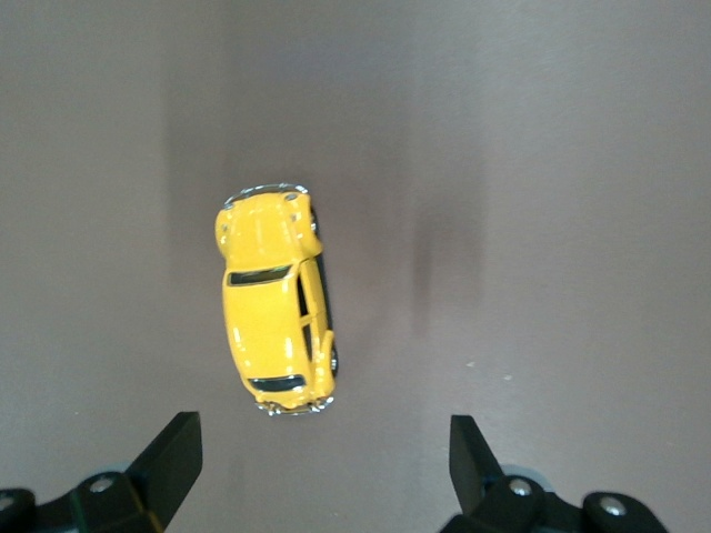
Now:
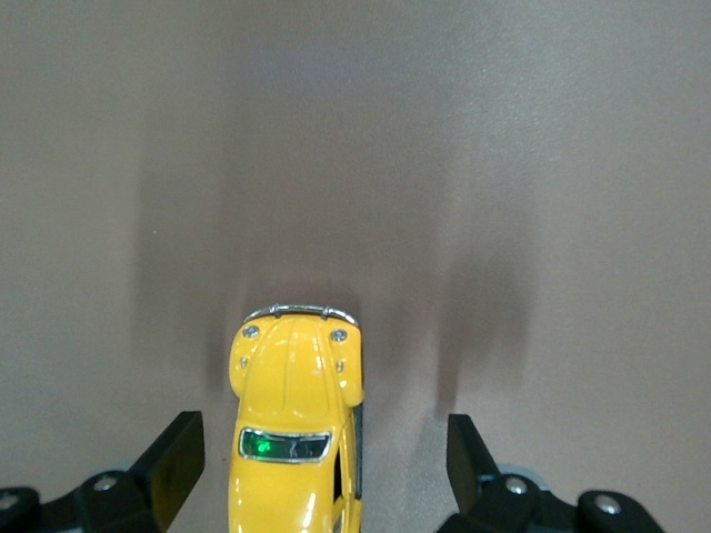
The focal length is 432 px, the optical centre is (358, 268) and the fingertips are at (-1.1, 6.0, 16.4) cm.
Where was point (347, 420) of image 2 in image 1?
[306, 260]
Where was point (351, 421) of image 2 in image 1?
[313, 266]
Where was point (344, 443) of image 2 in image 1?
[306, 275]
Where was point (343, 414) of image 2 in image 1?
[301, 252]
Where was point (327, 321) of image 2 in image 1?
[283, 192]
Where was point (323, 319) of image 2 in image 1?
[281, 192]
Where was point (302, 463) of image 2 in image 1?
[270, 282]
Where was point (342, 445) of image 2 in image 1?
[303, 275]
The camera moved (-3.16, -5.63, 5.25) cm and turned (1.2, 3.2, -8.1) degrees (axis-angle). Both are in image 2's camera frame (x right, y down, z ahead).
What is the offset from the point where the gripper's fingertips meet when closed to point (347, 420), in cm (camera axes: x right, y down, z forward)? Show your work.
In image 1: (306, 260)
Lens distortion: small
Corrected for the turn = (306, 260) rotated by (-1.2, -3.2, 8.1) degrees = (282, 260)
Shift in y = 260 - 420 = -160 px
Pixels from centre = 260 - 268 = -8 px
Depth = (focal length * move down - pixels from centre * move ahead) / shift = (432 * (-5.63) - (-8) * 5.25) / (-160) = (-2432.16 - (-42)) / (-160) = -2390.16 / (-160) = 14.9 cm
Right of the camera = (x - centre x) * depth / focal length = (347 - 358) * 14.9 / 432 = -0.4 cm
Down from the camera = (y - centre y) * depth / focal length = (420 - 268) * 14.9 / 432 = 5.2 cm
Offset = (right, down, depth) - fingertips = (-0.4, 5.2, 14.9) - (-1.1, 6.0, 16.4) = (0.7, -0.8, -1.5) cm
Would closing now pinch that exact spot? yes
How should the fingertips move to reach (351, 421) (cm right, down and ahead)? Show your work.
In image 1: (313, 266)
Lens distortion: small
Corrected for the turn = (313, 266) rotated by (-1.2, -3.2, 8.1) degrees = (289, 267)
Shift in y = 267 - 421 = -154 px
Pixels from centre = 267 - 268 = -1 px
Depth = (focal length * move down - pixels from centre * move ahead) / shift = (432 * (-5.63) - (-1) * 5.25) / (-154) = (-2432.16 - (-5.25)) / (-154) = -2426.91 / (-154) = 15.8 cm
Right of the camera = (x - centre x) * depth / focal length = (351 - 358) * 15.8 / 432 = -0.3 cm
Down from the camera = (y - centre y) * depth / focal length = (421 - 268) * 15.8 / 432 = 5.6 cm
Offset = (right, down, depth) - fingertips = (-0.3, 5.6, 15.8) - (-1.1, 6.0, 16.4) = (0.8, -0.4, -0.6) cm
Would closing now pinch that exact spot? yes
